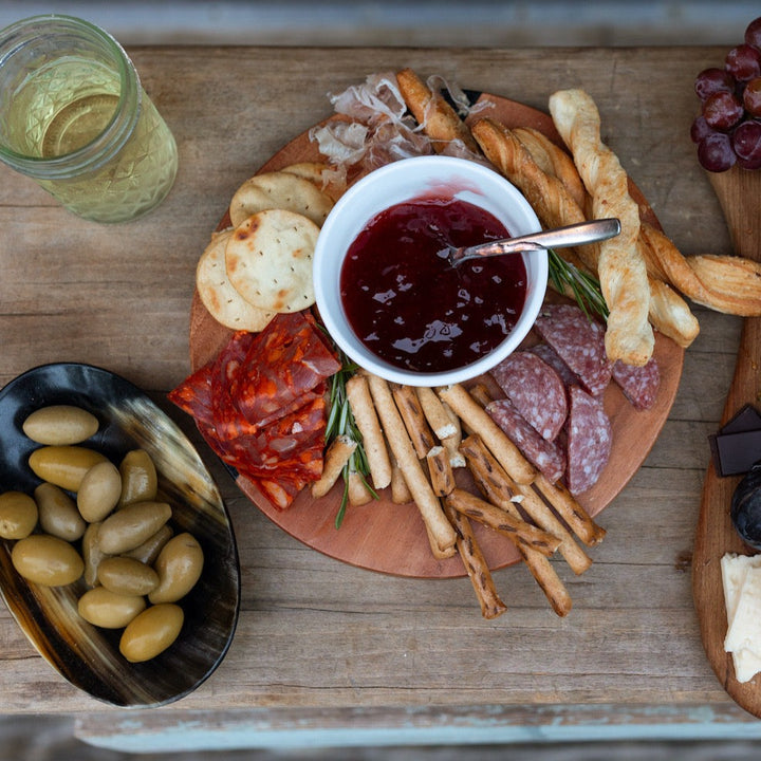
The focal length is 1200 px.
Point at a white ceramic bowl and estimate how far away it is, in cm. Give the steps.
Pixel: (401, 191)
Opposite edges: (322, 316), (517, 189)
Apparent size = √((517 - 322)² + (316 - 189)²) = 233 px
Real size ≈ 11.4 cm
Depth = focal length · real size / apparent size = 1200 · 11.4 / 233 = 58.7 cm
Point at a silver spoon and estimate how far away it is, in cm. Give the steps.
Pixel: (537, 241)
Opposite edges: (440, 256), (619, 226)
Apparent size = √((619 - 440)² + (256 - 226)²) = 181 px
Real size ≈ 8.5 cm
Depth = focal length · real size / apparent size = 1200 · 8.5 / 181 = 56.4 cm
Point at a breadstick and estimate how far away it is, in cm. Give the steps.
Pixel: (622, 246)
Opposite edges: (575, 90), (643, 363)
Apparent size = √((643 - 575)² + (363 - 90)²) = 281 px
Real size ≈ 14.1 cm
Depth = focal length · real size / apparent size = 1200 · 14.1 / 281 = 60.2 cm
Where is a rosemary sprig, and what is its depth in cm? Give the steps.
Pixel: (345, 428)
Opposite edges: (338, 350), (338, 527)
Apparent size = 527 - 350 = 177 px
Real size ≈ 9.3 cm
Depth = focal length · real size / apparent size = 1200 · 9.3 / 177 = 63.1 cm
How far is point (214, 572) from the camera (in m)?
0.626
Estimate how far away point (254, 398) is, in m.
0.608
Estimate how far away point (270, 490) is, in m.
0.619
